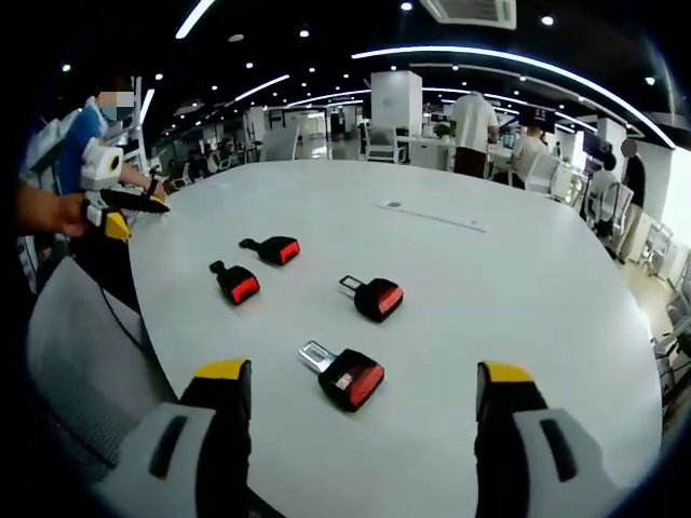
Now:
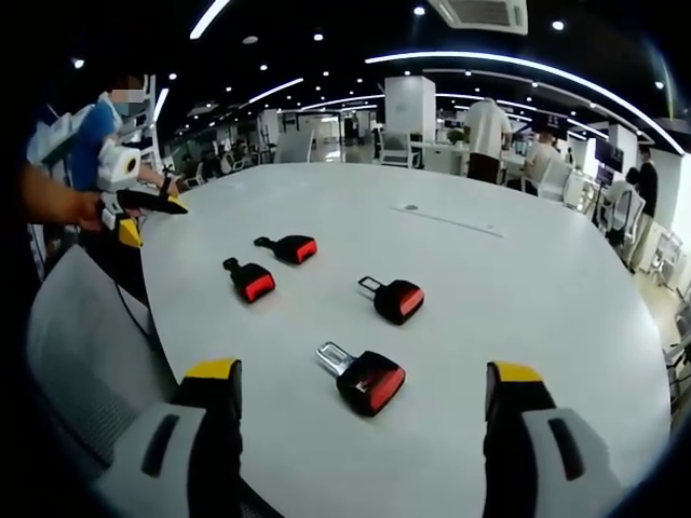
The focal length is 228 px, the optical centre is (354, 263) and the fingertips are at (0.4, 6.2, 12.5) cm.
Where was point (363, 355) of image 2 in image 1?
[343, 353]
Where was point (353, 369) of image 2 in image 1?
[334, 367]
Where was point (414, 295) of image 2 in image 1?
[392, 293]
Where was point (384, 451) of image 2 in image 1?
[367, 447]
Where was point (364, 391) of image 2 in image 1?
[344, 387]
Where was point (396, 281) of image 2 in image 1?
[376, 279]
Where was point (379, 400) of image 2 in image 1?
[359, 396]
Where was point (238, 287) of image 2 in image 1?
[224, 290]
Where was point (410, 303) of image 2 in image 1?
[389, 301]
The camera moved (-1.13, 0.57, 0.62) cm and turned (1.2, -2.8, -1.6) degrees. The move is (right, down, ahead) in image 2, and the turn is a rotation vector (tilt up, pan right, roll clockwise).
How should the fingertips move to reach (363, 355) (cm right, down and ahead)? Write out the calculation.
Same point in image 1: (343, 353)
Lens distortion: too large to triangulate
Depth ≈ 19.6 cm
Right of the camera ≈ 0.8 cm
Down from the camera ≈ 8.4 cm
Offset = (right, down, depth) − fingertips = (0.8, 8.4, 19.6) − (0.4, 6.2, 12.5) = (0.4, 2.2, 7.1) cm
Is that point where the fingertips would close? no
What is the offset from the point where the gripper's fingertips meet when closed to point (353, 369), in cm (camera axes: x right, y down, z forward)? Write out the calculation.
Same point in image 1: (334, 367)
Lens distortion: too large to triangulate
Depth ≈ 18.3 cm
Right of the camera ≈ -0.1 cm
Down from the camera ≈ 9.2 cm
Offset = (right, down, depth) − fingertips = (-0.1, 9.2, 18.3) − (0.4, 6.2, 12.5) = (-0.5, 3.0, 5.8) cm
Is that point where the fingertips would close? no
